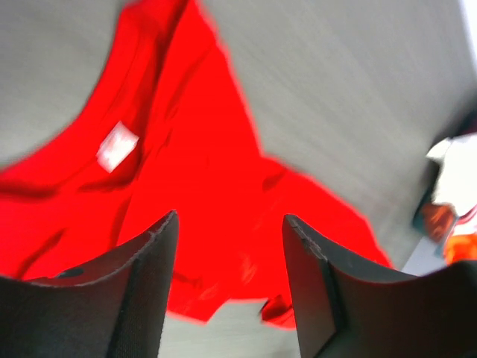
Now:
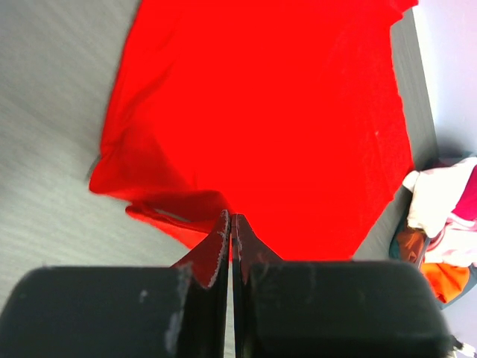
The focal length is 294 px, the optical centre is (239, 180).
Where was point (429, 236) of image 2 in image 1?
[457, 215]
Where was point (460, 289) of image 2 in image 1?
out of view
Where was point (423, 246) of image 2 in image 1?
[452, 221]
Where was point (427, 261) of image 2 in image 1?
[455, 234]
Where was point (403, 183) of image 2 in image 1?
[428, 155]
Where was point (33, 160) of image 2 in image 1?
out of view
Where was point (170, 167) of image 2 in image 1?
hidden
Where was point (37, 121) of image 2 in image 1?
out of view
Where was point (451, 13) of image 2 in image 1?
out of view
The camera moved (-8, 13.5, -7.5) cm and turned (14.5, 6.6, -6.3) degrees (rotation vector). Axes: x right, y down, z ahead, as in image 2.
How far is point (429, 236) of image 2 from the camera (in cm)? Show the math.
In image 1: (457, 215)
Lens distortion: small
Without the rotation = (457, 215) rotated by (-14.5, -6.6, 6.3) degrees = (413, 311)
Disparity in y = 311 - 236 = 75 px
Pixels from centre = 311 - 180 = 131 px
Depth = (focal length * move down - pixels from centre * move ahead) / disparity = (294 * 13.5 - 131 * (-7.5)) / 75 = (3969 - (-982.5)) / 75 = 4951.5 / 75 = 66.0 cm
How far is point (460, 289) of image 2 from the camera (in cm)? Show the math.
In image 1: out of view, so can't triangulate
Estimated depth ~ 70.8 cm
